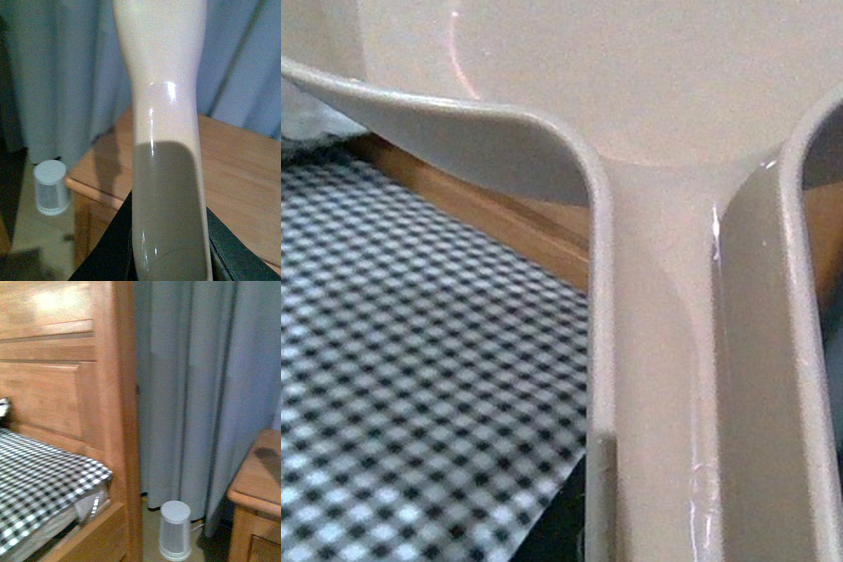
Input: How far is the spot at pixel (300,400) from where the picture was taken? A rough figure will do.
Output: Approx. 50 cm
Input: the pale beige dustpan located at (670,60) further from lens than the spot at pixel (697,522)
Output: Yes
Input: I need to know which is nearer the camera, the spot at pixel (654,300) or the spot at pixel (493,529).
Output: The spot at pixel (654,300)
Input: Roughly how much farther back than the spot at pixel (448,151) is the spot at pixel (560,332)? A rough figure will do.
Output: Approx. 51 cm
